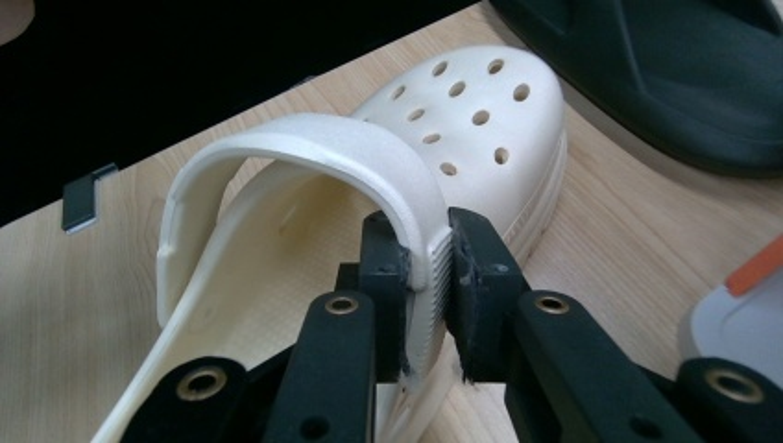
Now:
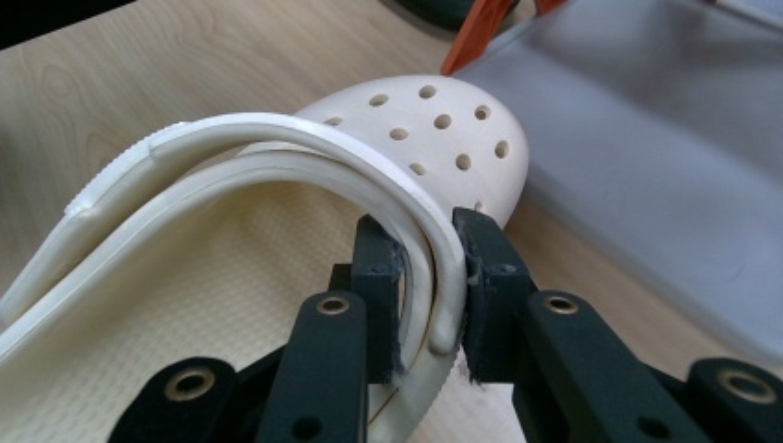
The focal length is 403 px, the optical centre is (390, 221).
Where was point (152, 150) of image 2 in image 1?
moved
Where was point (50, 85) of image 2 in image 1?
[154, 229]
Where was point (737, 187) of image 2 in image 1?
out of view
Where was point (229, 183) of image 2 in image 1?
moved
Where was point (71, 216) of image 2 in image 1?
moved
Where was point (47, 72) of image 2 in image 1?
[153, 209]
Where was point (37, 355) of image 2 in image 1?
out of view
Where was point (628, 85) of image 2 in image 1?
out of view
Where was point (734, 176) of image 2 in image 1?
out of view
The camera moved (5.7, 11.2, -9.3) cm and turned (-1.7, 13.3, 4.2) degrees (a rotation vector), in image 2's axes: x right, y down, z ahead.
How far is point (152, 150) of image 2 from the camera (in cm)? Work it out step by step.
In image 1: it moved, so can't triangulate
Estimated depth ≈ 8.7 cm
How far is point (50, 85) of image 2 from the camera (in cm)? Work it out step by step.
In image 1: (154, 229)
Lens distortion: small
Without the rotation = (154, 229) rotated by (1.7, -13.3, -4.2) degrees = (7, 242)
Disparity in y = 242 - 85 = 157 px
Pixels from centre = 242 - 221 = 21 px
Depth = (focal length · move down - pixels from centre · move ahead) / disparity = (403 · 11.2 - 21 · (-9.3)) / 157 = (4513.6 - (-195.3)) / 157 = 4708.9 / 157 = 30.0 cm
